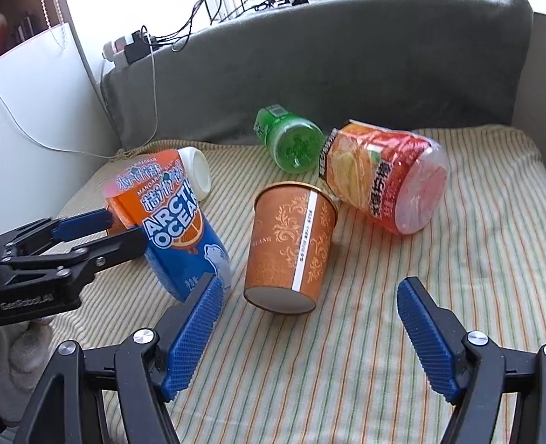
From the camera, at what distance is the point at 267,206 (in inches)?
8.58

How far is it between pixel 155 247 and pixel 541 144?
54.8 cm

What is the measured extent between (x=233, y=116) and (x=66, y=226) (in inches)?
14.13

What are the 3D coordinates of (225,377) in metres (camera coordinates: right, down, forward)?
(-0.038, 0.116, 0.192)

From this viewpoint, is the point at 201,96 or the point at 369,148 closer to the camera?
the point at 369,148

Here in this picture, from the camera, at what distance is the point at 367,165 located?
21.0cm

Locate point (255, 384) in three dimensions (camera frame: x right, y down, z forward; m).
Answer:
(-0.016, 0.116, 0.182)

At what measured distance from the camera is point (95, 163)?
62.0 centimetres

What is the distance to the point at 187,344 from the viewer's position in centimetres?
8.1

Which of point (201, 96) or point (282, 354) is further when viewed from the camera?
point (201, 96)

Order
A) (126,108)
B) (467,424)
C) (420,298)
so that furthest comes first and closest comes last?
(126,108) > (420,298) > (467,424)

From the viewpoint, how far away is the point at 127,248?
0.17 m

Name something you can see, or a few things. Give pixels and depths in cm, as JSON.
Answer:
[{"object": "orange paper cup", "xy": [290, 246], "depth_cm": 19.4}, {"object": "green bottle", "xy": [290, 138], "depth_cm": 31.9}, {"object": "red-orange snack jar", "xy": [385, 180], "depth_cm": 19.6}, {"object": "grey backrest", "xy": [353, 64], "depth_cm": 35.4}]

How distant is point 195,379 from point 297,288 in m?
0.11

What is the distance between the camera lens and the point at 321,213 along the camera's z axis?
0.707ft

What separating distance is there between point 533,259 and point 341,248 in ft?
0.57

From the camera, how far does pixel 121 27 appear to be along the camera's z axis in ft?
1.91

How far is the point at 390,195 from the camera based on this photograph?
0.19 meters
